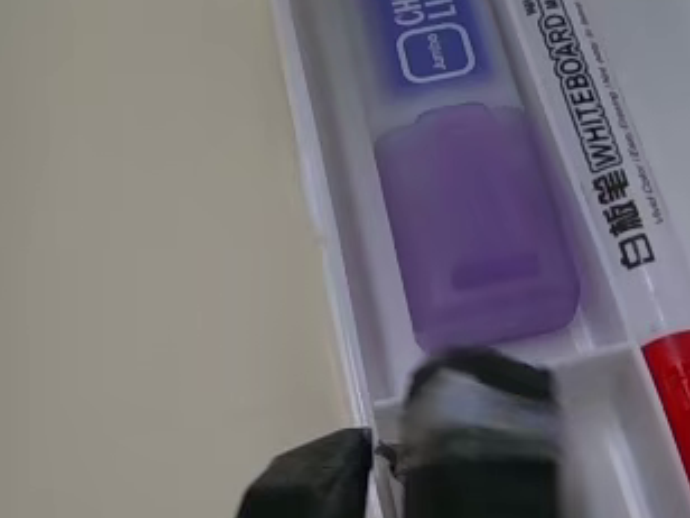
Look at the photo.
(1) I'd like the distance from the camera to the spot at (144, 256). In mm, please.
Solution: 163 mm
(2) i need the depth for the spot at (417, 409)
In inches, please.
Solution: 4 in
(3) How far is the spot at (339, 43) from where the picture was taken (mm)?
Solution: 169 mm
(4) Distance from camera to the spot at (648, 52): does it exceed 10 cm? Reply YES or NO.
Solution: YES
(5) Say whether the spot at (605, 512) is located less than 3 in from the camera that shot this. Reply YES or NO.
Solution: NO
